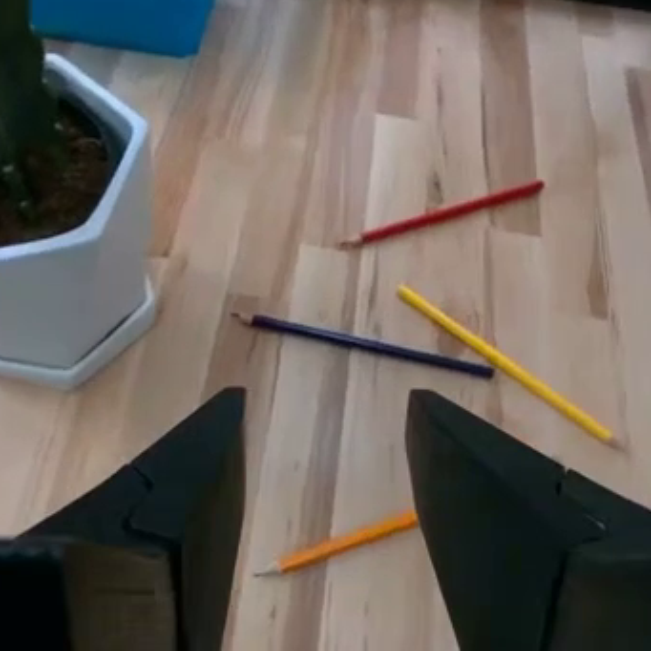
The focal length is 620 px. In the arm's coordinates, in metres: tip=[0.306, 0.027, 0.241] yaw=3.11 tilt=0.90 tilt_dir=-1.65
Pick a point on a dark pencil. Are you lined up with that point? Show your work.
Dark pencil: at (266, 323)
Going straight down, the gripper lands at: (275, 602)
Error right in the picture ≈ -0.007 m
Error up in the picture ≈ 0.167 m
Picture right, in the arm's axes = (cos(yaw), sin(yaw)) = (cos(3.11), sin(3.11)) = (-1.000, 0.032)
Picture up, in the arm's axes = (-sin(yaw), cos(yaw)) = (-0.032, -1.000)
Move = error right × picture right + error up × picture up = -0.007 × (-1.000, 0.032) + 0.167 × (-0.032, -1.000) = (0.002, -0.167) m
Goal = tip + move = (0.306, 0.027) + (0.002, -0.167) = (0.308, -0.140) m
Distance to move = √(0.002² + (-0.167)²) = 0.167 m
Lined up (within 0.02 m)? 0.167 ≥ 0.02, so no
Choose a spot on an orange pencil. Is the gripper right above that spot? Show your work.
Orange pencil: at (380, 529)
Going straight down, the gripper lands at: (275, 602)
Error right in the picture ≈ 0.060 m
Error up in the picture ≈ 0.038 m
Picture right, in the arm's axes = (cos(yaw), sin(yaw)) = (cos(3.11), sin(3.11)) = (-1.000, 0.032)
Picture up, in the arm's axes = (-sin(yaw), cos(yaw)) = (-0.032, -1.000)
Move = error right × picture right + error up × picture up = 0.060 × (-1.000, 0.032) + 0.038 × (-0.032, -1.000) = (-0.061, -0.036) m
Goal = tip + move = (0.306, 0.027) + (-0.061, -0.036) = (0.245, -0.009) m
Distance to move = √((-0.061)² + (-0.036)²) = 0.071 m
Lined up (within 0.02 m)? 0.071 ≥ 0.02, so no
